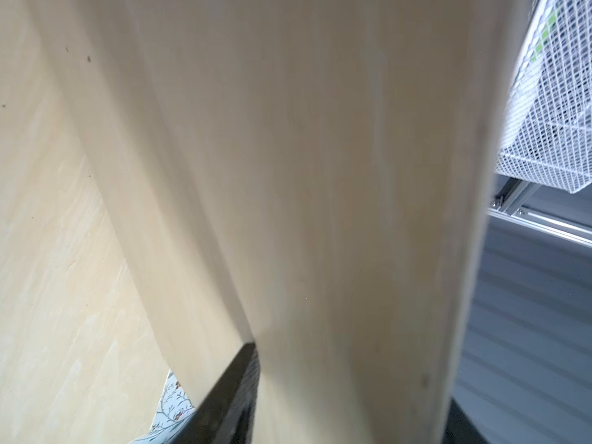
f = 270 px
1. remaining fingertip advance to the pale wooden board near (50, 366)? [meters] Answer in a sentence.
The approach depth from the fingertips to the pale wooden board near (50, 366) is about 0.106 m.
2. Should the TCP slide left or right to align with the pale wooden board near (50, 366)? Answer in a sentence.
Horizontally, the pale wooden board near (50, 366) is offset from the gripper to the left.
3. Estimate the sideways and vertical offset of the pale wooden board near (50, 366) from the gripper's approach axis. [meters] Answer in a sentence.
It's 0.267 m left and 0.168 m down in the gripper's frame.
